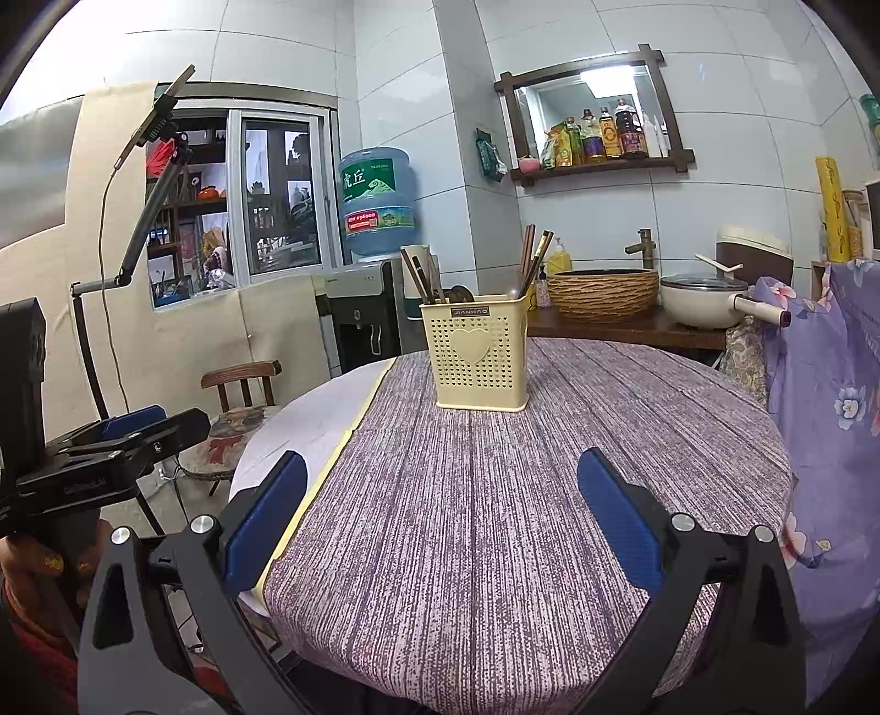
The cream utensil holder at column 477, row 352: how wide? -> Roughly 5.2 inches
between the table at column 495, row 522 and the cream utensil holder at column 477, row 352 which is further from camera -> The cream utensil holder
